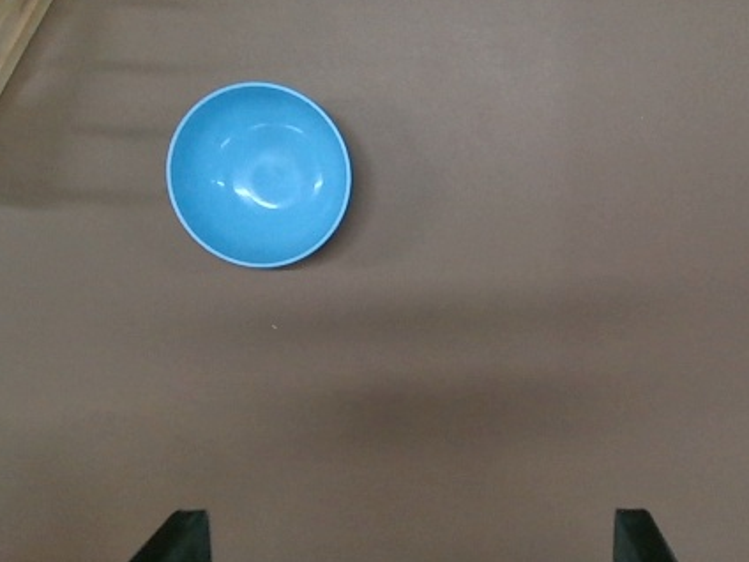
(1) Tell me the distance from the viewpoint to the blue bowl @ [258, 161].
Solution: Approx. 540 mm.
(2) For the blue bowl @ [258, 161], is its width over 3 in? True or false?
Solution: True.
